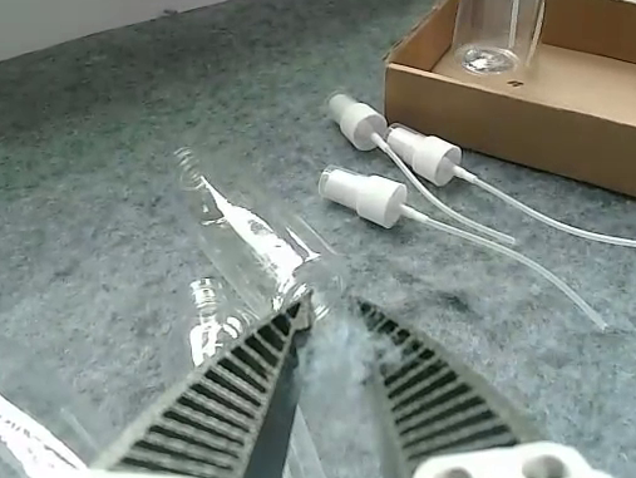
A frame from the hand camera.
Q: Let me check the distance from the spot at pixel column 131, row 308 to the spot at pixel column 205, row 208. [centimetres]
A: 6.7
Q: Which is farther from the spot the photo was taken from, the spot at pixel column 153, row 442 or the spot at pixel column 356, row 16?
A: spot at pixel column 356, row 16
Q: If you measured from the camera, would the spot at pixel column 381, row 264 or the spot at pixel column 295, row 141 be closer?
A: spot at pixel column 381, row 264
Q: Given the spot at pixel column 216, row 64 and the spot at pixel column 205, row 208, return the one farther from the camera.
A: spot at pixel column 216, row 64
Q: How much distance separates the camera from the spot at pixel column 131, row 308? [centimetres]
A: 25.3
